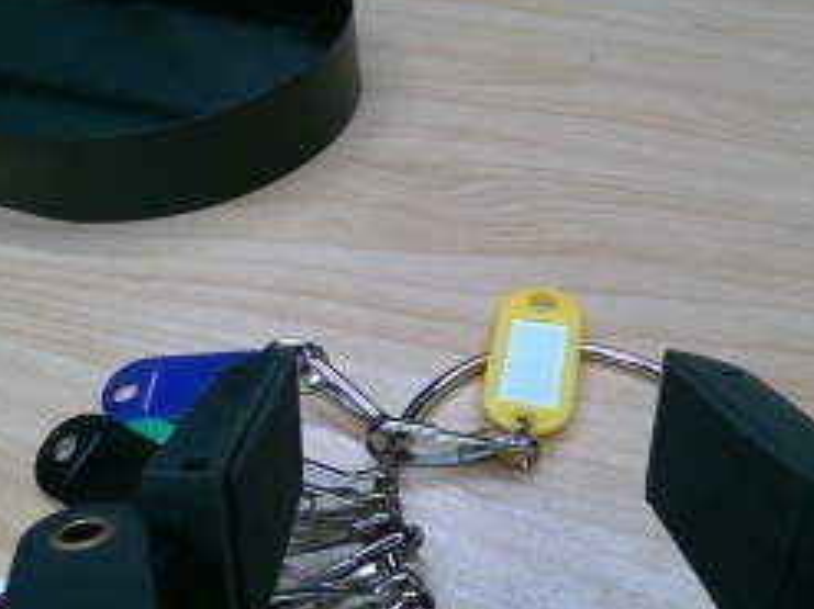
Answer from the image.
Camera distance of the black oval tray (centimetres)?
27.6
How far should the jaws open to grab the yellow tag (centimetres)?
2.1
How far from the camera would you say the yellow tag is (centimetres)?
17.8
